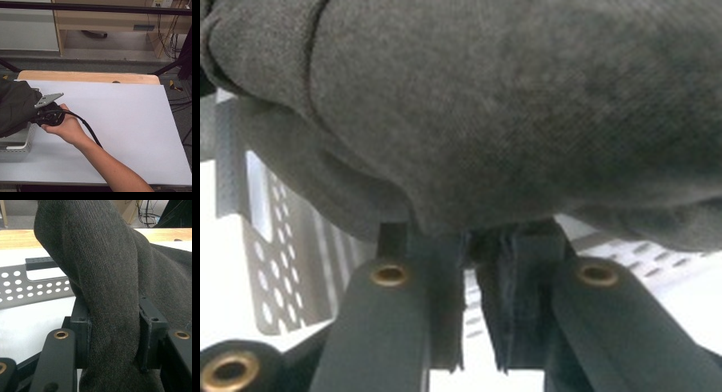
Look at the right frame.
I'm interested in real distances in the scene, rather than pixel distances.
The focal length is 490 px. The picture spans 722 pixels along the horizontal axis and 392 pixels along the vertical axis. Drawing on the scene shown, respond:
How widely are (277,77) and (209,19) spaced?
24mm

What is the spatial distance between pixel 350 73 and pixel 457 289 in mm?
40

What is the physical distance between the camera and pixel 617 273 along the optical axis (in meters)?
0.079

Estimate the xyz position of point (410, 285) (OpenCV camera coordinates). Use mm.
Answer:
(-8, 13, 73)

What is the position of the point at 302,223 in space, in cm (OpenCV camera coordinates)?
(-9.1, 1.6, 27.5)

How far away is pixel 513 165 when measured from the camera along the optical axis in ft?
0.212

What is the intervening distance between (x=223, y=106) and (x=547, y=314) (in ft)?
0.708

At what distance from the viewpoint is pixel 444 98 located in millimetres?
64

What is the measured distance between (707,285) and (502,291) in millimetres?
214

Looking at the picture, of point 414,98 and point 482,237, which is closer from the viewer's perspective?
point 414,98

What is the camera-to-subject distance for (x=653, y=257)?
0.733 feet

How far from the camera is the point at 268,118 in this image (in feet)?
0.318

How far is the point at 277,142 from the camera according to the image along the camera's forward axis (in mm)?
104

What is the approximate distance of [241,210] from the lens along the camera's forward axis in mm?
195

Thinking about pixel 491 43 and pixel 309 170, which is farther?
pixel 309 170

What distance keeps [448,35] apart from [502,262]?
0.041 meters

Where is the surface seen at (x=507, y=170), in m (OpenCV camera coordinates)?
(0.006, -0.004, 0.066)

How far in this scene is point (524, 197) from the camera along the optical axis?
68 millimetres

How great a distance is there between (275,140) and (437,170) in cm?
5.1

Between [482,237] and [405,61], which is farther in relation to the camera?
[482,237]

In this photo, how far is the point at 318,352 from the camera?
0.068 meters
